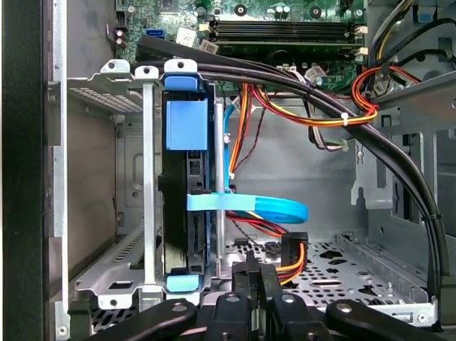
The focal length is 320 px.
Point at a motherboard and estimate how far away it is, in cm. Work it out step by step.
Position in the image: (288, 9)
Edge pixels: (117, 21), (364, 21)
Apparent size = 364 - 117 = 247 px
True size ≈ 24.1 cm
Depth = focal length · true size / apparent size = 320 · 24.1 / 247 = 31.2 cm
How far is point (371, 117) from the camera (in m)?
0.24
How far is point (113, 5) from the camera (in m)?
0.30
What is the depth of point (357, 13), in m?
0.32
